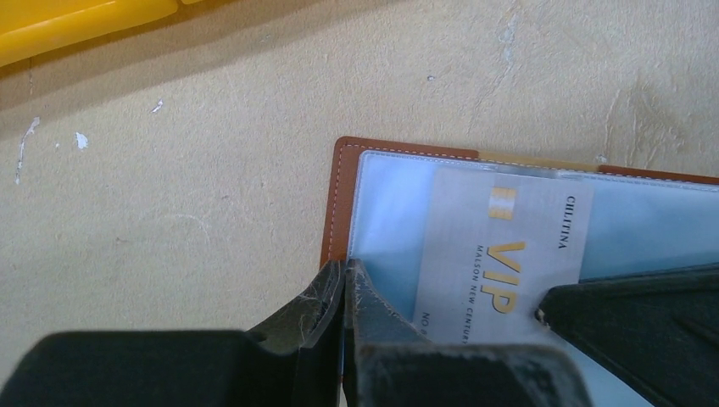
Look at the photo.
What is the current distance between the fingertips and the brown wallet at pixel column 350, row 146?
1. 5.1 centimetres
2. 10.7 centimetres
1
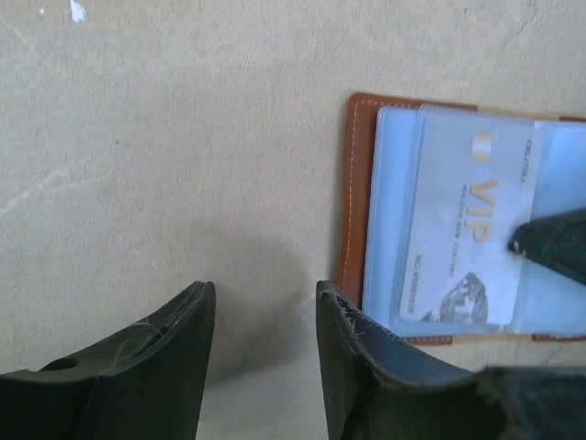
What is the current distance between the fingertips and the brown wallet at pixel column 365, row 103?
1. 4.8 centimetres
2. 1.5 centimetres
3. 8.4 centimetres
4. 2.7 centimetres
3
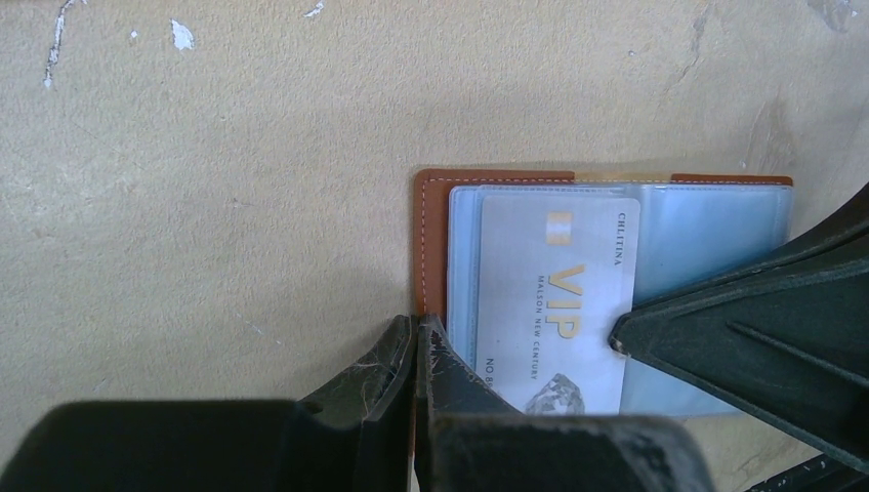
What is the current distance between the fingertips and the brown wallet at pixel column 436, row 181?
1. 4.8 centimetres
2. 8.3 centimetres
1
